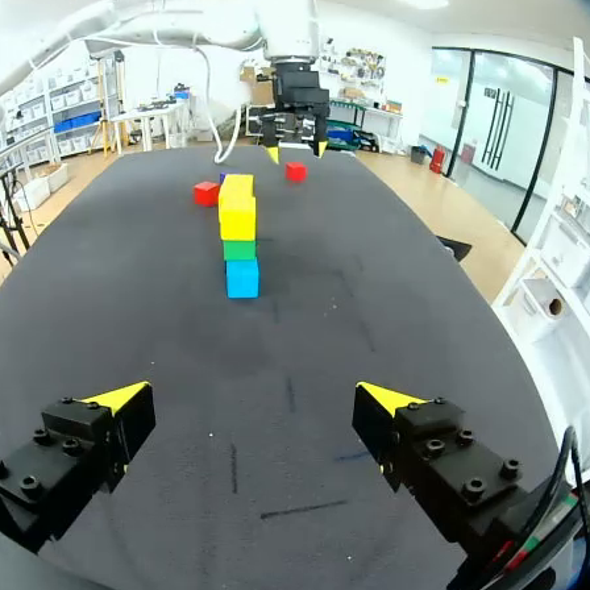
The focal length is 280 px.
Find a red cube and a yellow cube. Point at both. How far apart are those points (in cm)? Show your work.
Red cube: pixel (207, 192), depth ≈ 41.0 cm
Yellow cube: pixel (239, 210), depth ≈ 22.9 cm
Difference across the image ≈ 10.7 cm
Depth difference = 41.0 - 22.9 = 18.1 cm
Distance = √(difference across the image² + depth difference²) = √(10.7² + 18.1²) = 21.0 cm
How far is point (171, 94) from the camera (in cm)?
291.3
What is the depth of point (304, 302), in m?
0.275
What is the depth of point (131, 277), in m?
0.291
